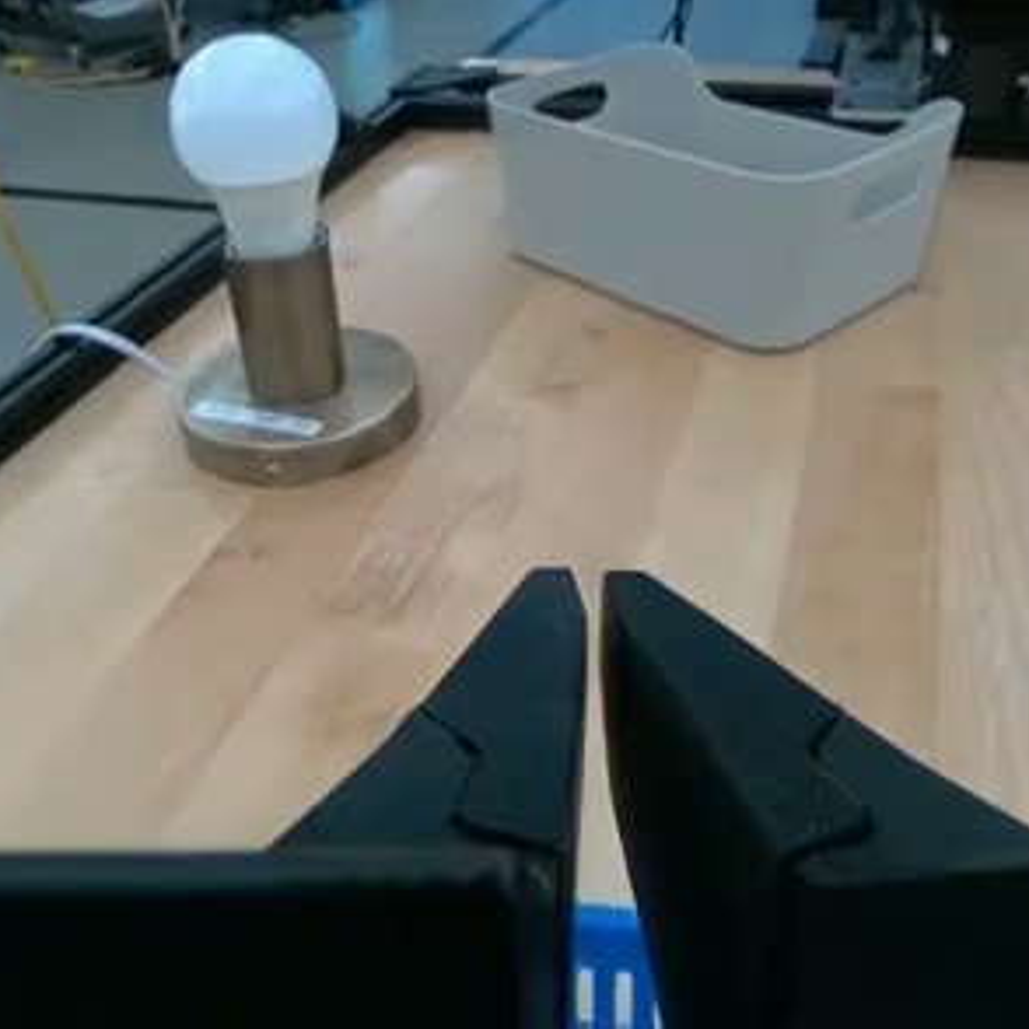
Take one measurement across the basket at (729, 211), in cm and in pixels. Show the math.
Physical span ≈ 20.6 cm
Opposite edges: (500, 157), (926, 239)
Span in the image = sqrt((926 - 500)^2 + (239 - 157)^2) = 434 px
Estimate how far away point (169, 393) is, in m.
0.50
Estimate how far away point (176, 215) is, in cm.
288.3
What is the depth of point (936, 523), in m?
0.39
